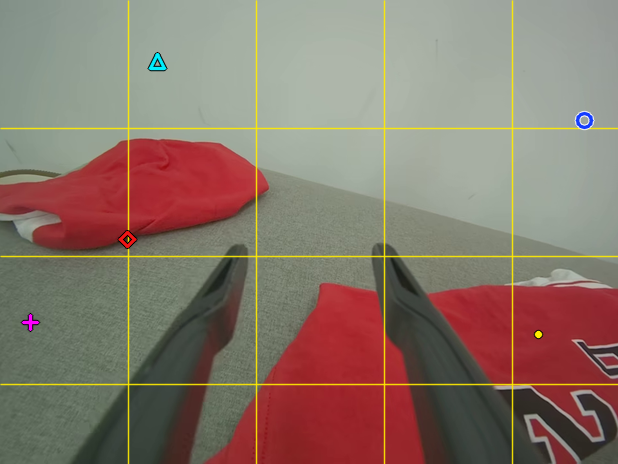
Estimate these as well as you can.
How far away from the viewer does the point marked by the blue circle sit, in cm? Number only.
54.2
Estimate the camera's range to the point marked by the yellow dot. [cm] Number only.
21.5
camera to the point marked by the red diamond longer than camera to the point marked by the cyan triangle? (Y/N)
N
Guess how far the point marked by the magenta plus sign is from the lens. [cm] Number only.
18.5
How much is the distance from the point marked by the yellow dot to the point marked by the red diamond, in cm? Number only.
31.5
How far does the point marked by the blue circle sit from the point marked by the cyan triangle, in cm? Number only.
76.9
